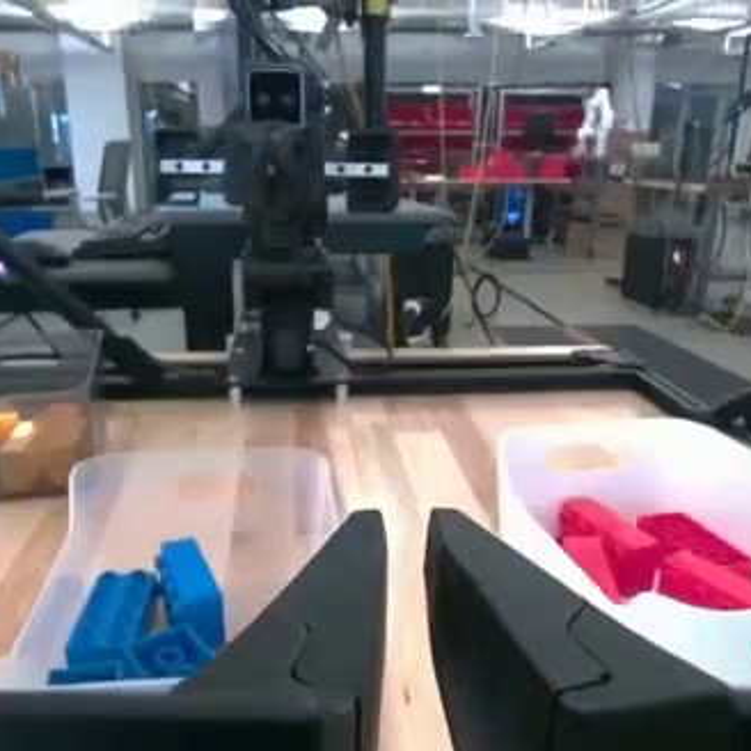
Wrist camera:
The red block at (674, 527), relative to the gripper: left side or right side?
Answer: right
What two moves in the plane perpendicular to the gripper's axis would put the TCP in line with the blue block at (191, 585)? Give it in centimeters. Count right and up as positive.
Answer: (-8.1, -15.1)
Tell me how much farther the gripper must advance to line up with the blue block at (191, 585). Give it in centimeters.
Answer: 21.8
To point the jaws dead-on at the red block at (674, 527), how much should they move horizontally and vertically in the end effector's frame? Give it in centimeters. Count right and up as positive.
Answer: (19.5, -16.3)
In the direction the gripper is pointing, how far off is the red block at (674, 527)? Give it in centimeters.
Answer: 29.6
